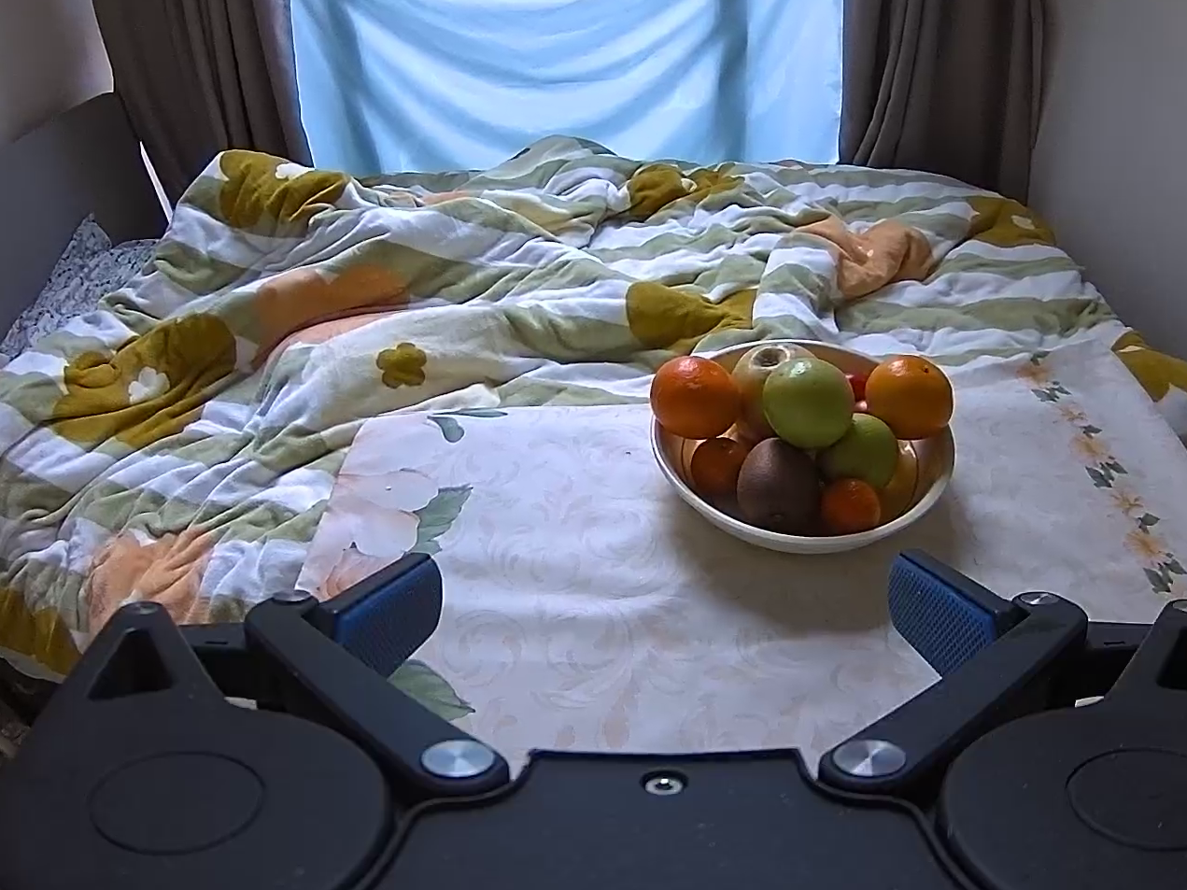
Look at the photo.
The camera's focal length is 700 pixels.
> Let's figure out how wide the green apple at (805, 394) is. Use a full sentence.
A gripper closing on the green apple at (805, 394) needs an opening of about 5.4 centimeters.
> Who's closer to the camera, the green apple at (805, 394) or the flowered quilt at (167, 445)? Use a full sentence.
Of the green apple at (805, 394) and the flowered quilt at (167, 445), the lower depth value goes to the green apple.
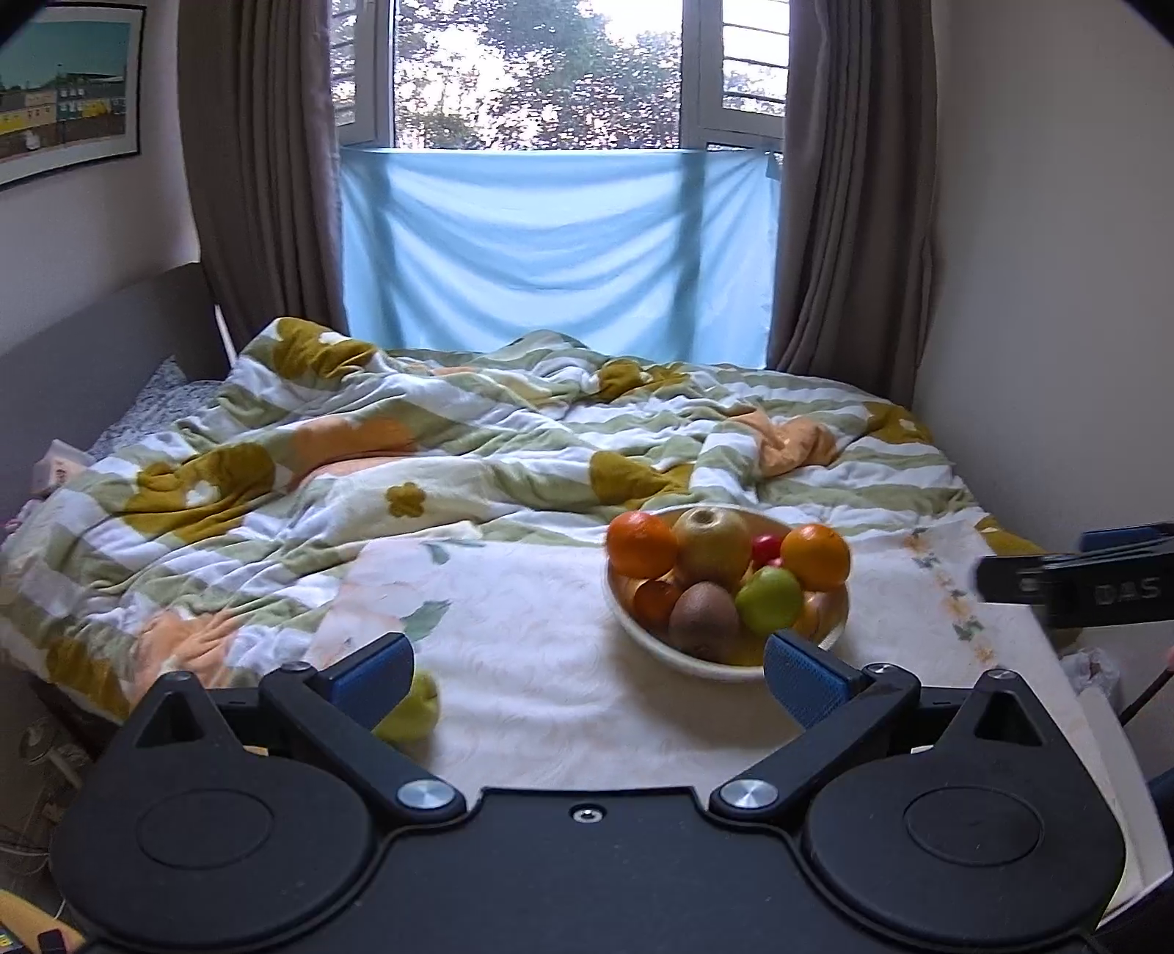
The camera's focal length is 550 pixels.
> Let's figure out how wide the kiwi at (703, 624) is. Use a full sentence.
A gripper closing on the kiwi at (703, 624) needs an opening of about 4.9 centimeters.
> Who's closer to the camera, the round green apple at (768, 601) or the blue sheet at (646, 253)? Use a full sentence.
Of the round green apple at (768, 601) and the blue sheet at (646, 253), the lower depth value goes to the round green apple.
